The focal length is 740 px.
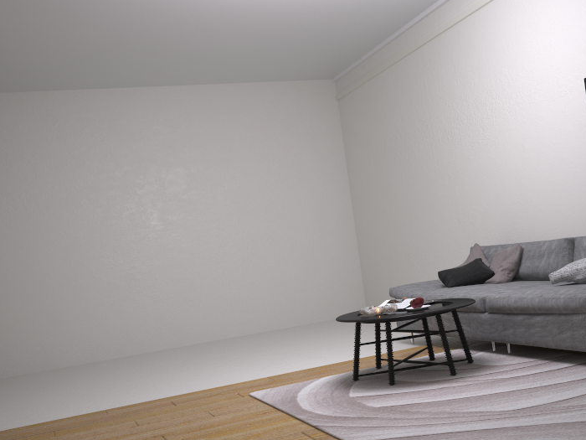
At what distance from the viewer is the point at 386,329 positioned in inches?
182

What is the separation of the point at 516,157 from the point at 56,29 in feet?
14.0

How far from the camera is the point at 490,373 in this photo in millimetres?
4454

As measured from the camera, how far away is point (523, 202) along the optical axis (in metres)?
6.45

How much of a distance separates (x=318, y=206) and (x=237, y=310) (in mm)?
1752

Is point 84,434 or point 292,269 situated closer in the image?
point 84,434

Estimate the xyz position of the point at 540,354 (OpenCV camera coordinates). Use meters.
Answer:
(1.65, 0.90, 4.82)

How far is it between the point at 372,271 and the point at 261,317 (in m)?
1.56

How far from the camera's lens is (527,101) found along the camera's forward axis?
626cm

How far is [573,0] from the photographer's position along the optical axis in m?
5.61

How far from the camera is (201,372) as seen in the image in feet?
21.6

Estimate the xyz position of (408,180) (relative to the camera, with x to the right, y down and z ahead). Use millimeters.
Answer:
(1321, -452, 8464)

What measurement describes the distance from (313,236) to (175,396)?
466cm

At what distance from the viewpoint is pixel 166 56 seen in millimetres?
8168

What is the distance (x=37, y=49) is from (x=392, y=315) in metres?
4.73

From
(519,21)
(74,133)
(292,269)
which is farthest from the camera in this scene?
(292,269)

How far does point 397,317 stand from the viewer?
4475mm

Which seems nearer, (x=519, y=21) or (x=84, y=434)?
(x=84, y=434)

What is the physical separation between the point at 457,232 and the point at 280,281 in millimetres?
2874

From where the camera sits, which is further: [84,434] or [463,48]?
[463,48]

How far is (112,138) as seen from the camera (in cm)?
916

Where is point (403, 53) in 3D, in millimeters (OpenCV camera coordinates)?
(1223, -1832, 8186)

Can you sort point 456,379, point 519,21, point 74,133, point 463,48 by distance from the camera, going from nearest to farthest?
point 456,379 < point 519,21 < point 463,48 < point 74,133
